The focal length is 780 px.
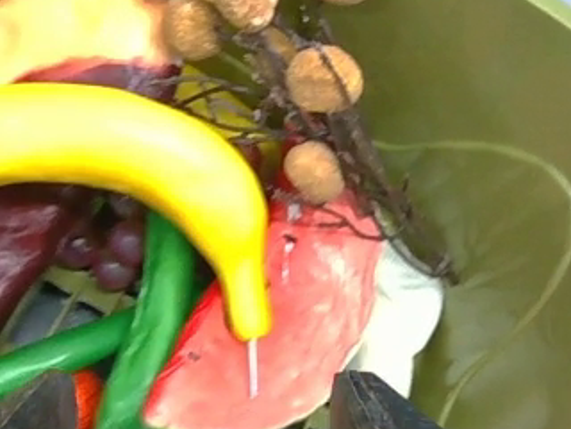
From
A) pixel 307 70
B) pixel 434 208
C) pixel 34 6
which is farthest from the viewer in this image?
pixel 434 208

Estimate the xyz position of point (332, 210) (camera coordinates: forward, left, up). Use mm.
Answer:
(298, -17, 1)

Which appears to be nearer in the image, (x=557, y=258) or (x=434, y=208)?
(x=557, y=258)

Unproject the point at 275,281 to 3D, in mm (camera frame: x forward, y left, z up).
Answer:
(283, 4, -25)

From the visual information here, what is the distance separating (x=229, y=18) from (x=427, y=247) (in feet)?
0.472

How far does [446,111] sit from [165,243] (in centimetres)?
11.6

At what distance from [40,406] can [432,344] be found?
0.245 metres

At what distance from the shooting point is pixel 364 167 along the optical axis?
27.9cm

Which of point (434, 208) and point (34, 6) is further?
point (434, 208)

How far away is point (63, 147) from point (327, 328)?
114 mm

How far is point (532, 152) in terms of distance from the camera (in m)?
0.283

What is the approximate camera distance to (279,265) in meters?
0.285

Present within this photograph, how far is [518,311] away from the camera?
0.296m

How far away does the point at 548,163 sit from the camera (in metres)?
0.279

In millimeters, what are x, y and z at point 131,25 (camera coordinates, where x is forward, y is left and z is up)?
(281, 55, 66)

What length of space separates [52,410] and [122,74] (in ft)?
0.572

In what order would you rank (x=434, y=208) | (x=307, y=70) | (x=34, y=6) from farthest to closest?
(x=434, y=208), (x=34, y=6), (x=307, y=70)

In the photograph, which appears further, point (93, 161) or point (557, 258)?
point (557, 258)

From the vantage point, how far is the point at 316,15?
0.265m

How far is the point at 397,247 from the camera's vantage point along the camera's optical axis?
0.335 meters

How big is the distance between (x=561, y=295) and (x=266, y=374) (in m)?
0.107

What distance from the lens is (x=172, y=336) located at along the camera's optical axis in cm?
26.3

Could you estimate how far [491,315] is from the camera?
0.312 m
